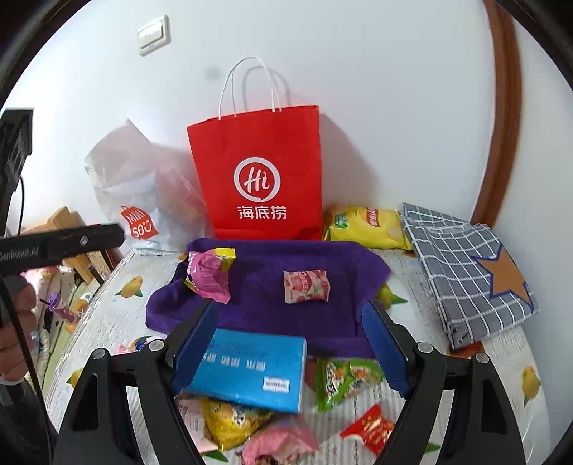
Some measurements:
Query: Which way do you tap the blue rectangular tissue pack at (247, 372), right or left in this view, to close the gap between it and the yellow crisp packet at (365, 227)?
Result: Right.
Query: Pulled directly away from the camera, would the crumpled pink wrapper lead the way ahead of the green wrapped sweet pack at (343, 379)?
Result: Yes.
Query: If I stand where the camera is, which way do I move my hand to go from the crumpled pink wrapper to the yellow crisp packet at (365, 227), left or right?
Result: Right.
Query: To make 'the blue rectangular tissue pack at (247, 372) is ___ the camera than the small pink strawberry-print sachet at (306, 286)' true, which would you put in the blank, farther from or closer to?
Result: Closer to.
Query: If the photo were rotated 90 degrees counterclockwise, would the blue rectangular tissue pack at (247, 372) appear above or below the green wrapped sweet pack at (343, 379)?
Result: Below.
Query: Does the blue rectangular tissue pack at (247, 372) fail to be farther from the camera than the crumpled pink wrapper?
Result: Yes.
